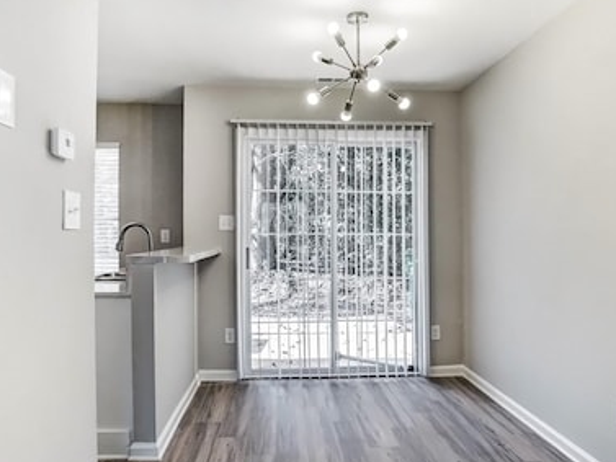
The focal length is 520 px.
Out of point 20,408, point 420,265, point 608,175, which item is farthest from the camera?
point 420,265

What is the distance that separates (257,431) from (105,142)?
10.6 feet

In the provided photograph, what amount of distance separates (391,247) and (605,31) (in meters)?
2.33

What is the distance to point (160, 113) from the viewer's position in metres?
5.05

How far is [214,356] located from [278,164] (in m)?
1.69

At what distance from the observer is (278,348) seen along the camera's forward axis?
4346 mm

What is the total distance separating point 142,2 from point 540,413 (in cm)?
324

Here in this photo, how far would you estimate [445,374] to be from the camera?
4.31 meters

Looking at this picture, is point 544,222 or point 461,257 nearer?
point 544,222

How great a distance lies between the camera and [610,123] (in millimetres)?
2378

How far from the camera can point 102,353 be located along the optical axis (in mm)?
2825

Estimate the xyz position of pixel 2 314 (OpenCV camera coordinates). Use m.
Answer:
(-0.70, 0.20, 1.25)

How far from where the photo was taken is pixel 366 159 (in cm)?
439

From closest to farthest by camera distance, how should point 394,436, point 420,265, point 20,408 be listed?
1. point 20,408
2. point 394,436
3. point 420,265

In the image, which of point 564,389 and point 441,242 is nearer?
point 564,389

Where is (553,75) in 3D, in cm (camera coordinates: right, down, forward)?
(141, -88, 291)

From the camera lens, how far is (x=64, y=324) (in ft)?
5.22

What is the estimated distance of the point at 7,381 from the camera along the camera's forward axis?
1.27 metres

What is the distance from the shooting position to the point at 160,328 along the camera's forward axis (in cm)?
291

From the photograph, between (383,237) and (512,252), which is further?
(383,237)

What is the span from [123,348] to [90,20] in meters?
1.67

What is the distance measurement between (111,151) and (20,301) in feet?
13.1

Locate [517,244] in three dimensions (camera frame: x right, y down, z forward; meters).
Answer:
(1.41, 0.09, 3.37)
